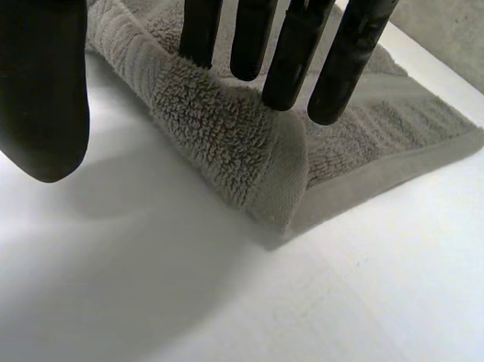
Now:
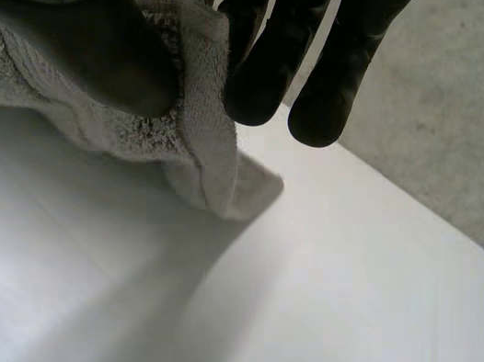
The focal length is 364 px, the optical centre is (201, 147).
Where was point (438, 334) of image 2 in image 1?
out of view
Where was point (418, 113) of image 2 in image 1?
out of view
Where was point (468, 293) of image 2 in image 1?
out of view
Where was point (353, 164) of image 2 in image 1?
out of view
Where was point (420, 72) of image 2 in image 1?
out of view
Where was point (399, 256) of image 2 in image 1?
out of view
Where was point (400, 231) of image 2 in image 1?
out of view
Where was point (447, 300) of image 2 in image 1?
out of view
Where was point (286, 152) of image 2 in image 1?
out of view
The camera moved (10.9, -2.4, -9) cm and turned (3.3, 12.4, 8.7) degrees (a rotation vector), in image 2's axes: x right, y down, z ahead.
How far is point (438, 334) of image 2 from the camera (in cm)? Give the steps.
Same point in image 1: out of view, so can't triangulate
Depth by eye ≈ 39.9 cm
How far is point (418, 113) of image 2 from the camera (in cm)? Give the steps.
Same point in image 1: out of view, so can't triangulate
Depth by eye ≈ 60.6 cm
